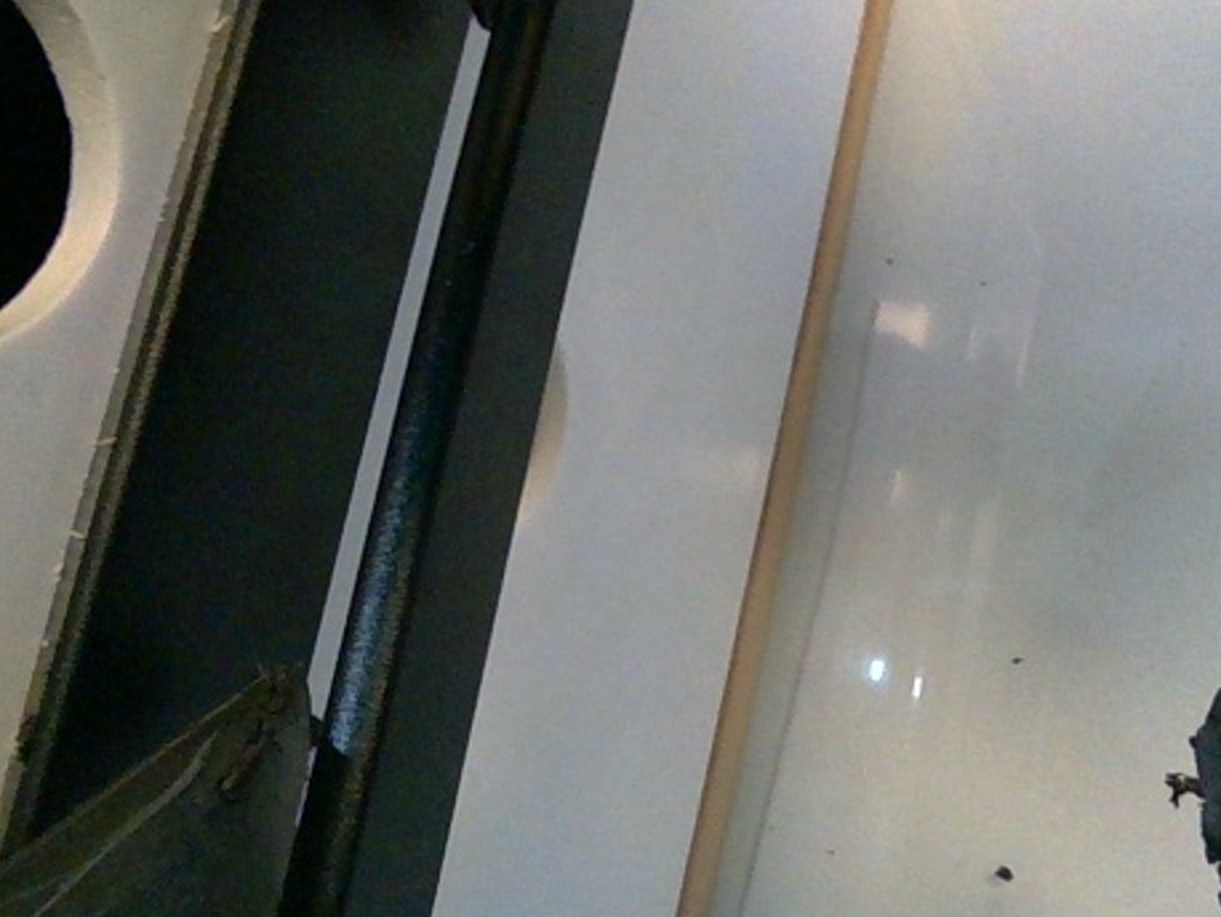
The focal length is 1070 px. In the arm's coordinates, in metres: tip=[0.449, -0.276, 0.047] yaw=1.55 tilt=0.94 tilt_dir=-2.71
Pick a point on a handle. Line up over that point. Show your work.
Handle: pixel (427, 454)
Going straight down, the gripper lands at: (1032, 777)
Offset right in the image ~ -0.014 m
Offset up in the image ~ 0.019 m
Image right, in the arm's axes = (cos(yaw), sin(yaw)) = (cos(1.55), sin(1.55)) = (0.021, 1.000)
Image up, in the arm's axes = (-sin(yaw), cos(yaw)) = (-1.000, 0.021)
Move = offset right * image right + offset up * image up = -0.014 * (0.021, 1.000) + 0.019 * (-1.000, 0.021) = (-0.019, -0.014) m
Target = tip + move = (0.449, -0.276) + (-0.019, -0.014) = (0.430, -0.290) m
Distance to move = sqrt((-0.019)**2 + (-0.014)**2) = 0.024 m
Lined up before moving (within 0.02 m)? 0.024 >= 0.02, so no
